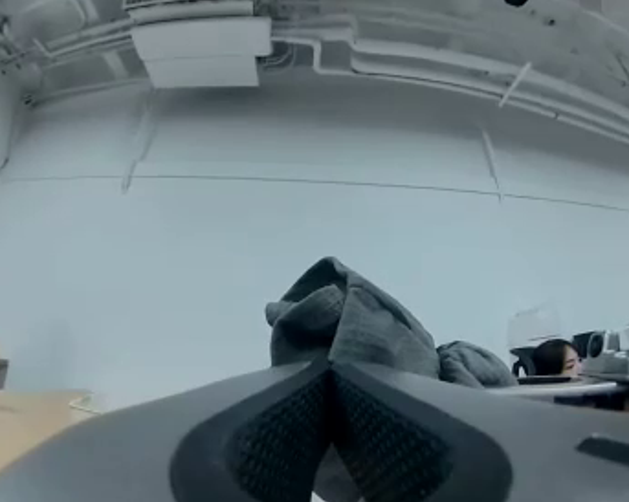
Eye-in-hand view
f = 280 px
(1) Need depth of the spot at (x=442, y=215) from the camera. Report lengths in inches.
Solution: 65.9 in.
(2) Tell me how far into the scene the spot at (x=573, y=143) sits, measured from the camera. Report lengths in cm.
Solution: 192.5 cm.
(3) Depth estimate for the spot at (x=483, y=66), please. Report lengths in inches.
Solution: 55.1 in.
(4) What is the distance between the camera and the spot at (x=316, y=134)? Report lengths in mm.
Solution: 1910 mm.
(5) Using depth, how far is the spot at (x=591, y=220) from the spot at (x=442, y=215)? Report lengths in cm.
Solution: 143.8 cm.
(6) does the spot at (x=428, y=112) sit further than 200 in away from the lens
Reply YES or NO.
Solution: NO.
